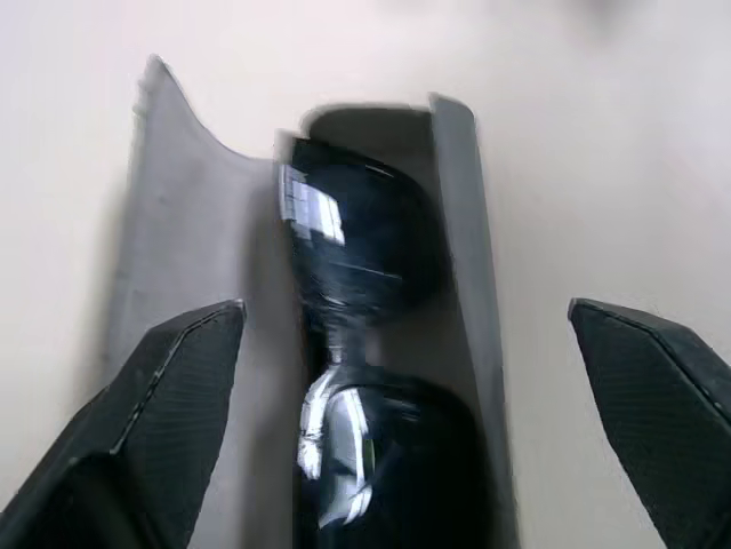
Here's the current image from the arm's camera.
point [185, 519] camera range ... 3 in.
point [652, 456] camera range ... 3 in.
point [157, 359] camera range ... 3 in.
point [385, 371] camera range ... 4 in.
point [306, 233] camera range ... 4 in.
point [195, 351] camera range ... 3 in.
